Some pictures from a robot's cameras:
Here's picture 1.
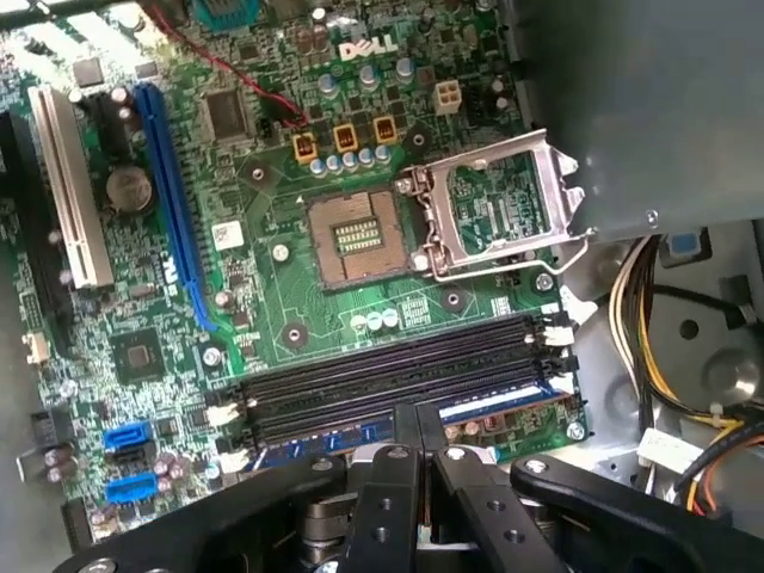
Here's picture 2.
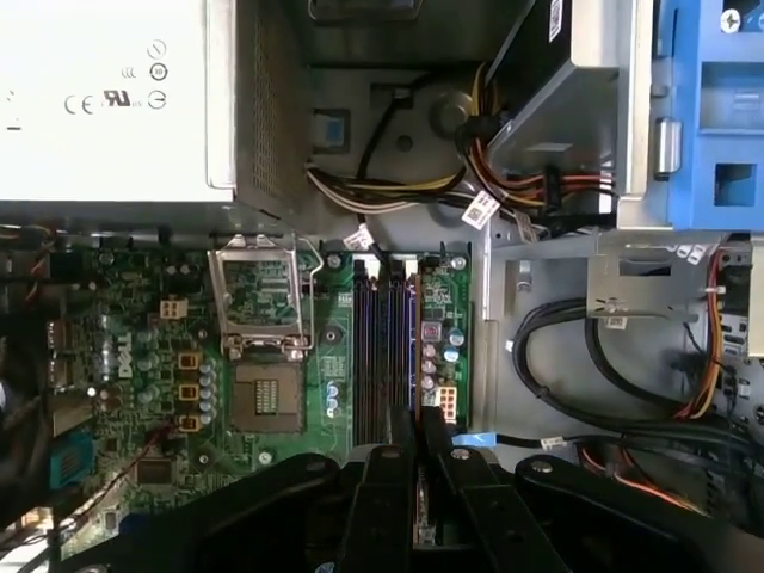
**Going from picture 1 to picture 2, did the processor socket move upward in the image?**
no

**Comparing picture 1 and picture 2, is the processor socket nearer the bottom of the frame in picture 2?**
yes

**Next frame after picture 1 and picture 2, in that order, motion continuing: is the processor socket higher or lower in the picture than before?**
lower

